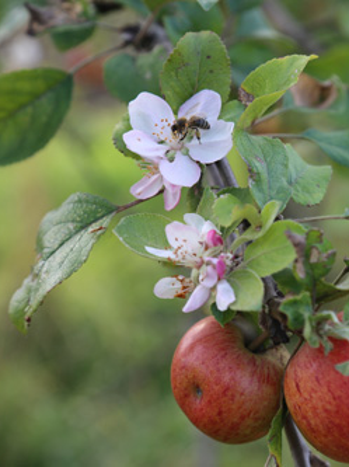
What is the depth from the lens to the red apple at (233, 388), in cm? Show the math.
Edges: (227, 324), (227, 444)
True size parallel to the image plane ~ 5.0 cm
Size in the image = 444 - 324 = 120 px
Focal length ~ 2080 px
Depth = focal length * true size / size in the image = 2080 * 5.0 / 120 = 86.7 cm
